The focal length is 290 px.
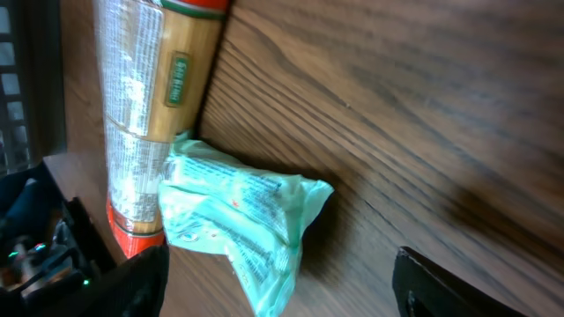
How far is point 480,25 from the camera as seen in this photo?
0.301 ft

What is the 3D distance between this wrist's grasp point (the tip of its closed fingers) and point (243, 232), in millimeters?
53

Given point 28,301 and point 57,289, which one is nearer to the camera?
point 28,301

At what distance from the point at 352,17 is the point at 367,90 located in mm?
31

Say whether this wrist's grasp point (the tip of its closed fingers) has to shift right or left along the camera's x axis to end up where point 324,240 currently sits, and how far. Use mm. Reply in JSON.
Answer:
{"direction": "right", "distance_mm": 24}

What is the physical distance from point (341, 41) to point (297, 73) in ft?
0.086

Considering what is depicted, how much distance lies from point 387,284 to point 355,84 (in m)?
0.092

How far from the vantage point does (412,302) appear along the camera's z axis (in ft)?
0.270

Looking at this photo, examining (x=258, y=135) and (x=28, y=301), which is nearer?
(x=258, y=135)

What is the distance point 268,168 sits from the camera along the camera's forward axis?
0.164 metres

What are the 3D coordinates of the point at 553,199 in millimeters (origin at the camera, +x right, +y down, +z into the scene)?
(86, 13, 89)

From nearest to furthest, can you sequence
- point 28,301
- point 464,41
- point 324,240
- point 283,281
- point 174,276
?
point 464,41 → point 283,281 → point 324,240 → point 174,276 → point 28,301

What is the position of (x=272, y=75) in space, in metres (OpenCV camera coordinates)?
(-0.003, -0.043, 0.148)

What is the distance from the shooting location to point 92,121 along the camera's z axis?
325 mm

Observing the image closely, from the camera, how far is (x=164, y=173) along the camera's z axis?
18.3 centimetres

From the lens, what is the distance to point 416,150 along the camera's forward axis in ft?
0.366

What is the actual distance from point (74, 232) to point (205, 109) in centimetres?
35.8

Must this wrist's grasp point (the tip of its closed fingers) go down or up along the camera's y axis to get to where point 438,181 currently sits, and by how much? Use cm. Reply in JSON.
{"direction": "up", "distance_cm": 2.5}

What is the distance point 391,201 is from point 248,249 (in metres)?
0.071

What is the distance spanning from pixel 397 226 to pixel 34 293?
41.2 centimetres

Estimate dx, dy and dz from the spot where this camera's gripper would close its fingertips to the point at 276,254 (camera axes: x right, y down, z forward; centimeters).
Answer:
(-0.1, 1.0, 3.5)

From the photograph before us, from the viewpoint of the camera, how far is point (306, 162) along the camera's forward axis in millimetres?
146

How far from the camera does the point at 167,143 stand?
0.182 meters

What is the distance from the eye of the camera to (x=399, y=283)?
0.090 meters

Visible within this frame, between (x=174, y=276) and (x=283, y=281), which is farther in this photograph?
(x=174, y=276)

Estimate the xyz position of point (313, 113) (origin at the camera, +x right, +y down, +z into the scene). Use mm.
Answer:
(16, -21, 137)

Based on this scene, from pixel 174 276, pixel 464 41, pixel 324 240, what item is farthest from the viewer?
pixel 174 276
